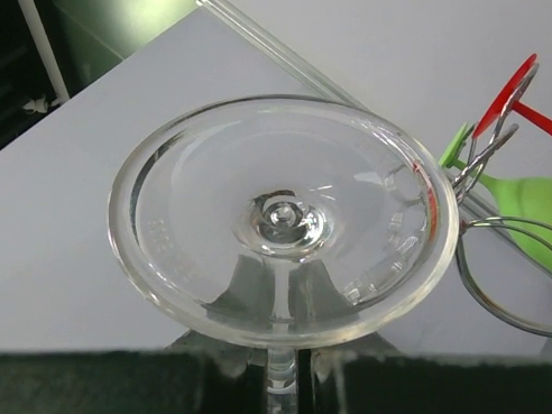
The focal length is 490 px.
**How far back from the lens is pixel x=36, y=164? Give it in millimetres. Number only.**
851

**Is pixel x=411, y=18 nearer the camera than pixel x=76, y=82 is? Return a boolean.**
true

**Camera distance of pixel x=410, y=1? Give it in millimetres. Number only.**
743

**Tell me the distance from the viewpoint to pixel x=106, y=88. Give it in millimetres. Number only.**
926

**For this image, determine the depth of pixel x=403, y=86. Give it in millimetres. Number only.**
872

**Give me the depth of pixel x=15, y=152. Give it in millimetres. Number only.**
854

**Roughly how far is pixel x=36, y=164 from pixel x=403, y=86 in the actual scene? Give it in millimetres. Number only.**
663

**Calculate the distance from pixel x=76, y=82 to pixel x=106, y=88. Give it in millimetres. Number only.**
1691

